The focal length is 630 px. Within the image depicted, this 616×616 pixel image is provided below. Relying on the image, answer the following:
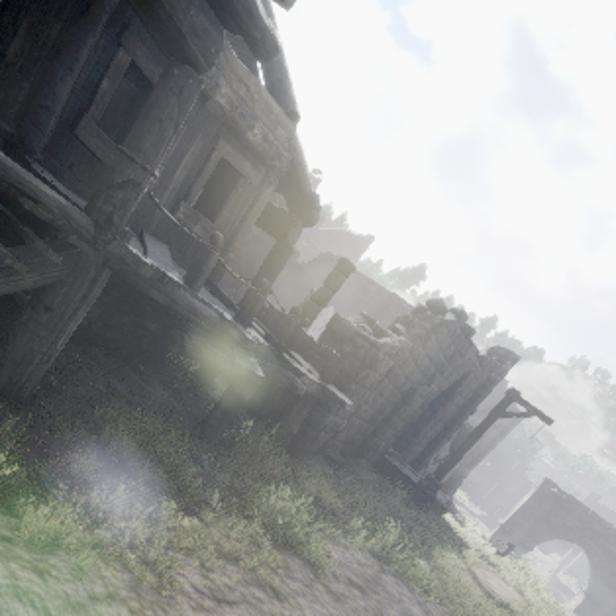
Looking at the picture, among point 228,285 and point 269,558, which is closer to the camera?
point 269,558

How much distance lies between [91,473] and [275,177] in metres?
7.19

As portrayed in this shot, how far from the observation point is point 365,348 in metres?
14.5

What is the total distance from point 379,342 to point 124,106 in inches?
291

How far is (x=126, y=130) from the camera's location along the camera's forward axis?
931cm

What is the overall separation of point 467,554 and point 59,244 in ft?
53.3

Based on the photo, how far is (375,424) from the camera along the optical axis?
1918cm

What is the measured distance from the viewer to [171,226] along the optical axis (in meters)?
10.6

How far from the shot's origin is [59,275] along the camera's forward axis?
20.7 ft

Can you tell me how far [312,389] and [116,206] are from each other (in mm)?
5783

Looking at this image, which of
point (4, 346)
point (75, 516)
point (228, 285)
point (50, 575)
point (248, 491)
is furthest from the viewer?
point (228, 285)

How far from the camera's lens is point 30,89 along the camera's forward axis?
24.9 ft

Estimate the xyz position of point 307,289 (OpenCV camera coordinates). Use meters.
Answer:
(-0.32, -1.12, 48.40)

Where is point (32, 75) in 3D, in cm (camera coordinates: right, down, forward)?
(-329, -274, 756)

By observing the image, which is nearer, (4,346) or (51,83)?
(4,346)

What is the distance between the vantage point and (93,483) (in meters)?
5.96

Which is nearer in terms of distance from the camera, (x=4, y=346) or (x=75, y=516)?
(x=75, y=516)

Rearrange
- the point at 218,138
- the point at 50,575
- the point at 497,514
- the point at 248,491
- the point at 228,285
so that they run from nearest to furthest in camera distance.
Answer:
the point at 50,575, the point at 248,491, the point at 218,138, the point at 228,285, the point at 497,514

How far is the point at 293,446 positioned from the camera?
566 inches

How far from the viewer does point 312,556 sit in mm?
8014

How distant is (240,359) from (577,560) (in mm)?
82724

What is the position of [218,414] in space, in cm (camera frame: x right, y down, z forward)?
(-155, 186, 1070)

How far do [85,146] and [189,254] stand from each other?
10.4 ft
